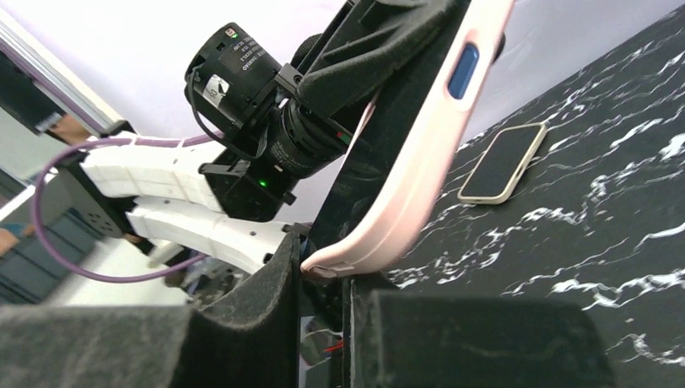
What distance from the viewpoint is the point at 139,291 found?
1790 millimetres

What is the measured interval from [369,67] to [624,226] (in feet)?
1.067

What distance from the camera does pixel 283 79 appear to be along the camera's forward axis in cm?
18.5

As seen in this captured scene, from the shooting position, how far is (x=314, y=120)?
19.7 cm

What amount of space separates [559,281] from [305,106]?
296mm

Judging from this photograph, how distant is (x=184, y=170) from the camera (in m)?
0.344

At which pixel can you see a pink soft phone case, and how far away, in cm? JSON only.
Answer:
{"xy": [418, 171], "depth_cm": 9.7}

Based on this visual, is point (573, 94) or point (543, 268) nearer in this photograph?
point (543, 268)

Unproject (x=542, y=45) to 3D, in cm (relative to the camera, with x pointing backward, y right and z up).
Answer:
(-58.5, 32.1, 23.8)

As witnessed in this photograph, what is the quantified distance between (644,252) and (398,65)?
1.007 ft

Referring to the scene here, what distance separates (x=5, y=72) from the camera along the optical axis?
675 millimetres

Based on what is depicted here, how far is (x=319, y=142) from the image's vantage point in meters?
0.235

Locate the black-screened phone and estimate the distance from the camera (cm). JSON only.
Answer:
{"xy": [384, 129], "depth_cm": 12.5}

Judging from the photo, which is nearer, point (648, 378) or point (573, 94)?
point (648, 378)

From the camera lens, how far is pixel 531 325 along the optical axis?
0.032 meters

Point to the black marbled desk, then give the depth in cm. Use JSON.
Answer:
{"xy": [628, 230], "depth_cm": 33.0}

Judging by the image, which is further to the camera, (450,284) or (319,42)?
(450,284)

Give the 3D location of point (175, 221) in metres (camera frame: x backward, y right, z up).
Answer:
(-0.426, -0.194, -0.032)

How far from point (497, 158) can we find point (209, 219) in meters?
0.397

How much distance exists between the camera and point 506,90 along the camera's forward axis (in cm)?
61.7
